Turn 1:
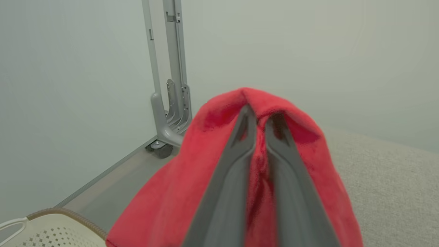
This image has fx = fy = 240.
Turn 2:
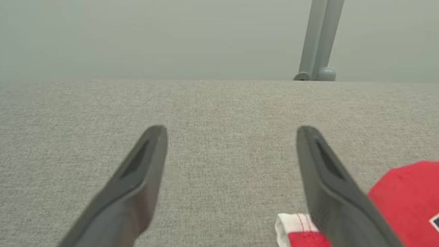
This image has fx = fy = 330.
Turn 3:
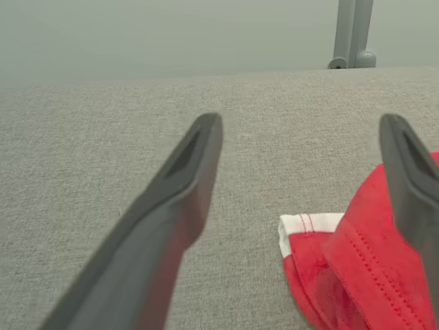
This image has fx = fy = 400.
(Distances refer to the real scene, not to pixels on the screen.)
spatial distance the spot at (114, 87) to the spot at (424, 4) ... 22 in
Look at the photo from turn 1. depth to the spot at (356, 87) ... 25 in
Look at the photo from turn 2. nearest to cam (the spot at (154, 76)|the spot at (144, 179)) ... The spot at (144, 179)
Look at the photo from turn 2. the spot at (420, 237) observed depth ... 5 in
